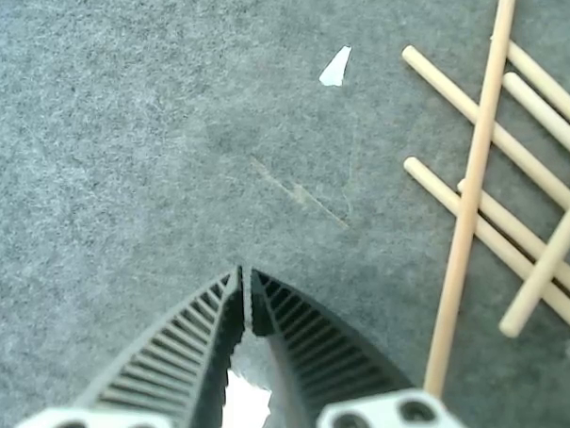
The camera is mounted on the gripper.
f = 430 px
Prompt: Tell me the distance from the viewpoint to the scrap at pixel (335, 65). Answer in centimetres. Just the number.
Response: 14.9

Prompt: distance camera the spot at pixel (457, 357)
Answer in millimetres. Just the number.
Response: 138

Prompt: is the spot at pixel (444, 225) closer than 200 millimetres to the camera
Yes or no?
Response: Yes

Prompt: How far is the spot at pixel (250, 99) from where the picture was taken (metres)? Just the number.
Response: 0.151

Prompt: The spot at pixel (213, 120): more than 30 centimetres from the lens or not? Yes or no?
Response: No

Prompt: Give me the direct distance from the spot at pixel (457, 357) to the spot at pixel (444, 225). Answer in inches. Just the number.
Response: 1.6

